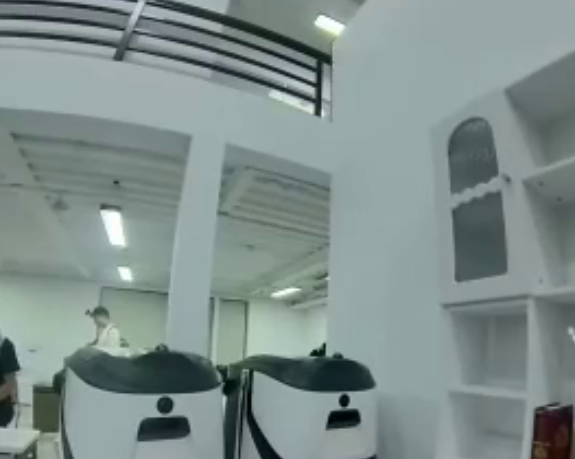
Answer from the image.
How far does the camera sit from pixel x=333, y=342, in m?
1.948
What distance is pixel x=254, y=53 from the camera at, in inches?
114.1
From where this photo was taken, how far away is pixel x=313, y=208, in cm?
363.9
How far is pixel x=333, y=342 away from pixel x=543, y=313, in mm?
1390
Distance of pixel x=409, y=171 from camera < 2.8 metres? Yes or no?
Yes
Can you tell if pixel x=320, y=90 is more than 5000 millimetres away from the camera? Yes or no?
No
